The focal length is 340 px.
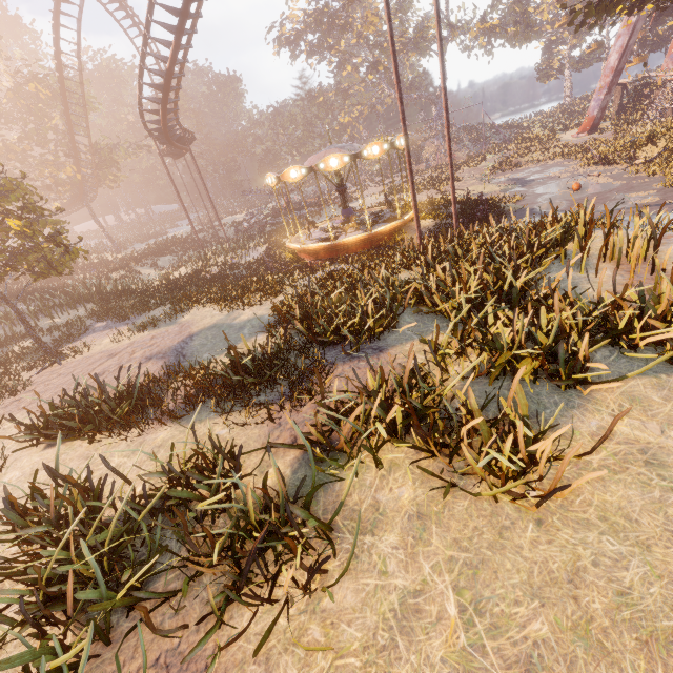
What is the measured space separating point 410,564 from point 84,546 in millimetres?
3648

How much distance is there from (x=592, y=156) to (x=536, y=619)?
34.7 metres

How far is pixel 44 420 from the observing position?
7.38m

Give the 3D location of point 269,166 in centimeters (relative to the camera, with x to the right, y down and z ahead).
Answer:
(-1486, -3779, 7488)

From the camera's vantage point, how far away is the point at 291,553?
12.7ft

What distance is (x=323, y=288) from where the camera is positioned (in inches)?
454

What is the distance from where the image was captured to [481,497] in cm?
400

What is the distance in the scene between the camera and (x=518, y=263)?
8.41 meters

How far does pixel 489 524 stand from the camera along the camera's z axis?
12.2ft

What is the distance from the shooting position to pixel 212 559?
149 inches

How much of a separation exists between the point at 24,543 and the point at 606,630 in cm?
704

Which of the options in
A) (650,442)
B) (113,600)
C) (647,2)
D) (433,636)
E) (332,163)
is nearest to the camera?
(433,636)

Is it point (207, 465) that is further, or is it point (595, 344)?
point (595, 344)

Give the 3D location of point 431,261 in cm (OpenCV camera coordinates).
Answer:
(273, -216, 966)

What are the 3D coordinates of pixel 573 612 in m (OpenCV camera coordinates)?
(2.06, 2.40, 2.93)

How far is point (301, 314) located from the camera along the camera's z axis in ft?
29.7

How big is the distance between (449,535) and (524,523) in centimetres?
81

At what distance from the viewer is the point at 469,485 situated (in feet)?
13.7

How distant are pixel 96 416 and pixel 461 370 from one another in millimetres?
8061

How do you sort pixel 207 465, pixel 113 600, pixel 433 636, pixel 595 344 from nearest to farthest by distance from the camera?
pixel 433 636 < pixel 113 600 < pixel 207 465 < pixel 595 344

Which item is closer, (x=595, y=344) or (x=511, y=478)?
(x=511, y=478)

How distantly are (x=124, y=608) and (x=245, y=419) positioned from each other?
290 cm
